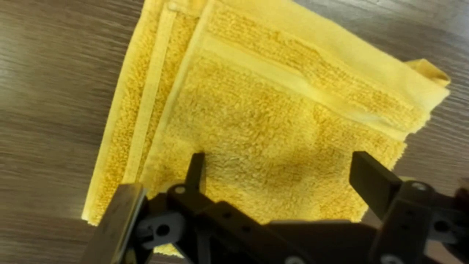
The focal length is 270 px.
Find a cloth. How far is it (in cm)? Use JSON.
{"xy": [257, 109], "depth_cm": 15.6}
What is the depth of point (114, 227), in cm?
9.0
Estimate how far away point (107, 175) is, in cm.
16.3
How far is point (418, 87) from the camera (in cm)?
15.9
